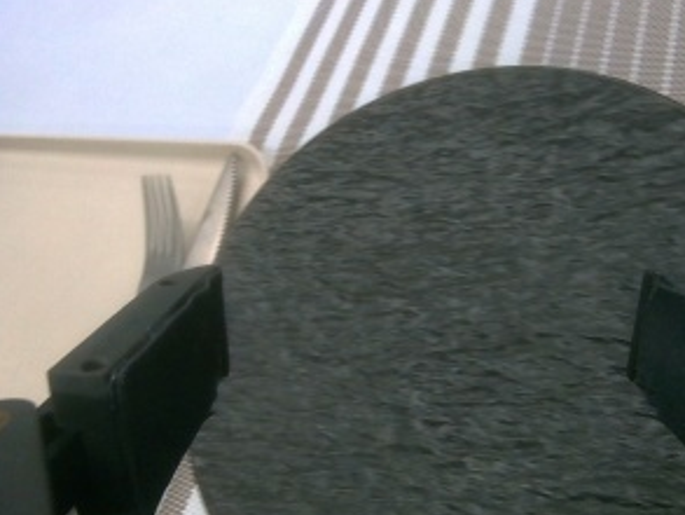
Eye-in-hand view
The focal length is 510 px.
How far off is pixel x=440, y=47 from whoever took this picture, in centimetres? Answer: About 25.9cm from the camera.
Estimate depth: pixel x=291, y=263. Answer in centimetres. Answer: I'd say 21.2cm.
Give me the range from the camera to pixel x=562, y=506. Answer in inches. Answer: It's about 5.3in away.
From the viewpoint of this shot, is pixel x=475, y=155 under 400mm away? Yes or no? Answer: Yes.
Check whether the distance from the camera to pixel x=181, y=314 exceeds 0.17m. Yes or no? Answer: No.
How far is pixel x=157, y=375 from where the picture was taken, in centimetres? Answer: The camera is 7.5cm from pixel x=157, y=375.
